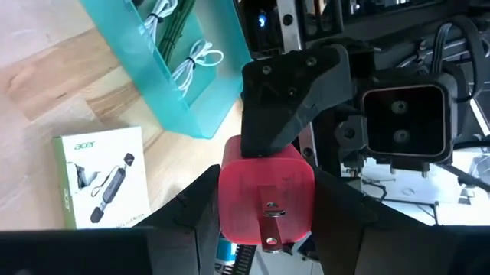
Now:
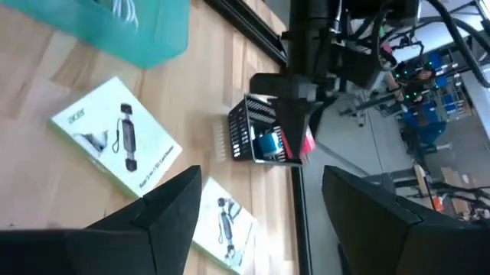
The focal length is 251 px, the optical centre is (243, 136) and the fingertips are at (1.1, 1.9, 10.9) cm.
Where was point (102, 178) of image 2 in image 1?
[61, 214]
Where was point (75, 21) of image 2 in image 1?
[140, 68]
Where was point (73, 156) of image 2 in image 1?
[52, 180]
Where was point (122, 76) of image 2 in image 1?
[144, 126]
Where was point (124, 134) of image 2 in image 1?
[111, 182]
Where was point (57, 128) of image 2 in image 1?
[60, 148]
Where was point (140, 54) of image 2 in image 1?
[170, 116]
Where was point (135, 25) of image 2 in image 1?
[182, 94]
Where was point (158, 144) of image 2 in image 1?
[133, 206]
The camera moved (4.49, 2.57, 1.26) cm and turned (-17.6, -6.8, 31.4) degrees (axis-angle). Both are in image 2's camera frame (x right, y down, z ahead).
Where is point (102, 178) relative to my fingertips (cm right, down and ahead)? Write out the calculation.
Match in image 1: (61, 214)
Lens distortion: small
Without the rotation = (61, 214) rotated by (17.6, 6.8, -31.4) degrees = (152, 199)
Shift in x = 152 - 102 = 50 px
Pixels from centre = 152 - 243 = -91 px
Depth = (focal length * move right - pixels from centre * move ahead) / shift = (251 * 4.49 - (-91) * 1.26) / 50 = (1126.99 - (-114.66)) / 50 = 1241.65 / 50 = 24.8 cm
Right of the camera: about -14.1 cm
Down from the camera: about 4.2 cm
Offset = (right, down, depth) - fingertips = (-14.1, 4.2, 24.8) - (1.1, 1.9, 10.9) = (-15.2, 2.3, 13.9) cm
Would the fingertips close on that exact spot? no
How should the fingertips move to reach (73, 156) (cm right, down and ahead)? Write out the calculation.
Match in image 1: (52, 180)
Lens distortion: small
Without the rotation = (52, 180) rotated by (17.6, 6.8, -31.4) degrees = (128, 180)
Shift in x = 128 - 73 = 55 px
Pixels from centre = 128 - 243 = -115 px
Depth = (focal length * move right - pixels from centre * move ahead) / shift = (251 * 4.49 - (-115) * 1.26) / 55 = (1126.99 - (-144.9)) / 55 = 1271.89 / 55 = 23.1 cm
Right of the camera: about -15.9 cm
Down from the camera: about 1.9 cm
Offset = (right, down, depth) - fingertips = (-15.9, 1.9, 23.1) - (1.1, 1.9, 10.9) = (-17.0, 0.0, 12.2) cm
Would the fingertips close on that exact spot? no
